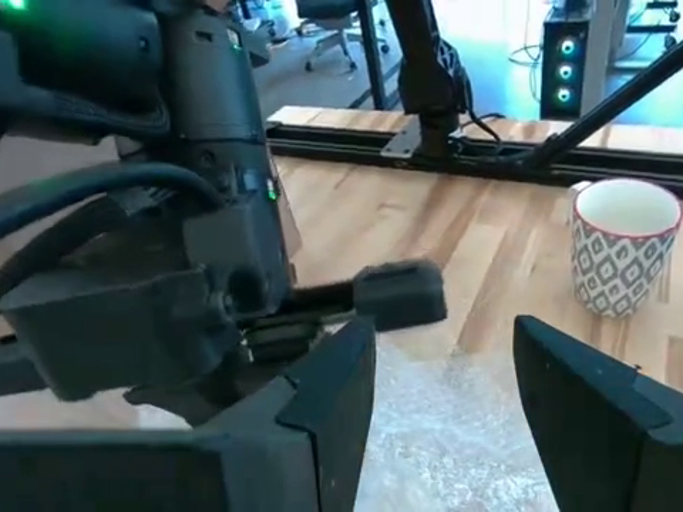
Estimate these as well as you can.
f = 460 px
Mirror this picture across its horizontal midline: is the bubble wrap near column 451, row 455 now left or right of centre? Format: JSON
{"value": "right"}
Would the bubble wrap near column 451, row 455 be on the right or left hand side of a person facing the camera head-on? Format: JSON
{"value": "left"}
